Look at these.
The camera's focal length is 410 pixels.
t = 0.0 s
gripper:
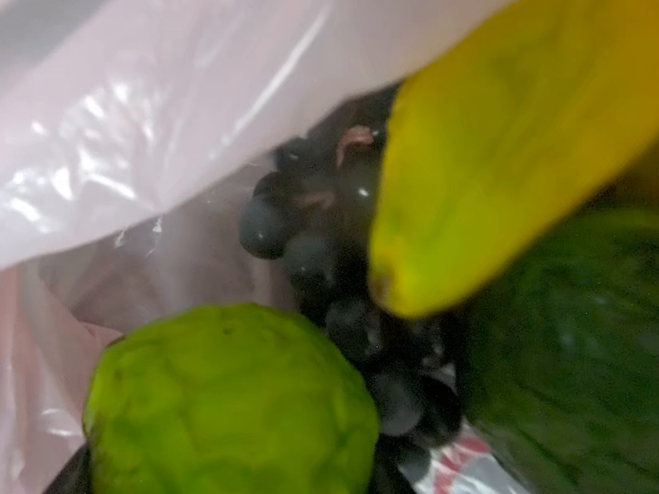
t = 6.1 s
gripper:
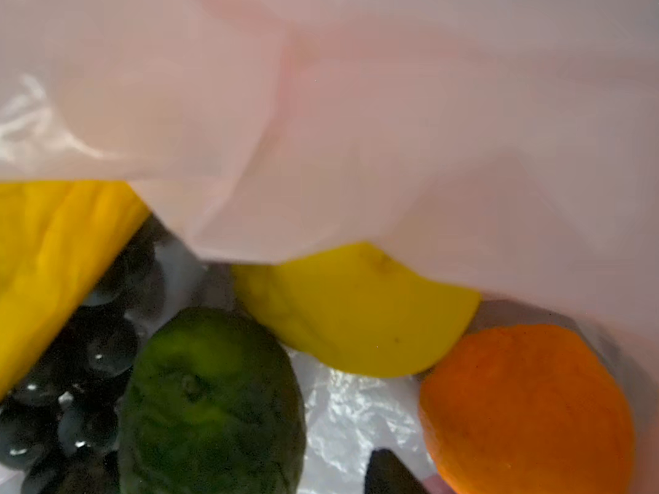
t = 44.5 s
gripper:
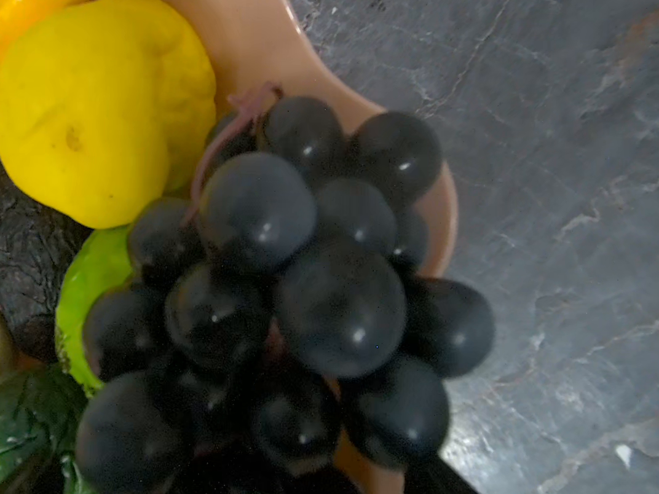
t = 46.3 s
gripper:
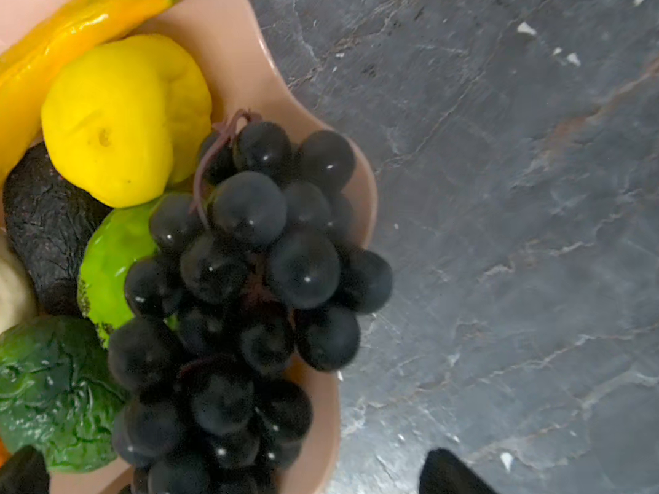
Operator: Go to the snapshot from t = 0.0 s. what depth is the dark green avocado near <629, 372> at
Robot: I'd estimate 8.9 centimetres.
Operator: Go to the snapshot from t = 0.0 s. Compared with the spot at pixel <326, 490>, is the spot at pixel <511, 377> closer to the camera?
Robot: no
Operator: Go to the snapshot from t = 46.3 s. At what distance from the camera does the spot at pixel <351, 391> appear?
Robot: The camera is 21.5 centimetres from the spot at pixel <351, 391>.
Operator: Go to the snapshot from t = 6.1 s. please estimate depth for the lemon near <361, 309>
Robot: 9.8 centimetres or so.
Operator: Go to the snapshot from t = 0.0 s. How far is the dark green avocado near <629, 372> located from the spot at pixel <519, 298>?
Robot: The distance is about 2.0 centimetres.
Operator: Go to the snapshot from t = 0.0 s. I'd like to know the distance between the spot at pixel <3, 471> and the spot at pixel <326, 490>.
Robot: I'd say 8.8 centimetres.
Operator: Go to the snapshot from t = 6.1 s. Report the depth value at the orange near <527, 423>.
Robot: Around 13.1 centimetres.
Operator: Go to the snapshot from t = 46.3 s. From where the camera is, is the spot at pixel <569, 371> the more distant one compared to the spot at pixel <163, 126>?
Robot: yes
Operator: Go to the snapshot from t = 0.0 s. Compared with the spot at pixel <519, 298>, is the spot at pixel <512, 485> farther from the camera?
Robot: yes
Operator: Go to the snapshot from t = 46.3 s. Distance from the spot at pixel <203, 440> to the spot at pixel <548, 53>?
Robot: Best guess: 22.1 centimetres.
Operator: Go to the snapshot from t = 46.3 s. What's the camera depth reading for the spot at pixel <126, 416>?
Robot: Approximately 10.5 centimetres.
